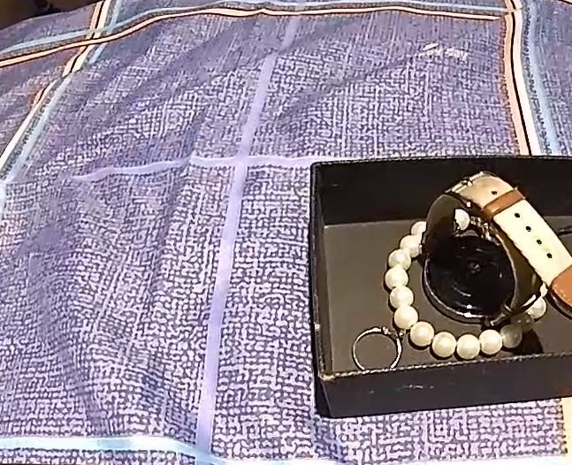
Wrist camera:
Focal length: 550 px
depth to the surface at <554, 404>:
0.188m.
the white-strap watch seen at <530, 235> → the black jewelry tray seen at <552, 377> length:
0.052m.
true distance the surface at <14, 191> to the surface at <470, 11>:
0.313m.
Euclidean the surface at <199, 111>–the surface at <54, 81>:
0.129m.
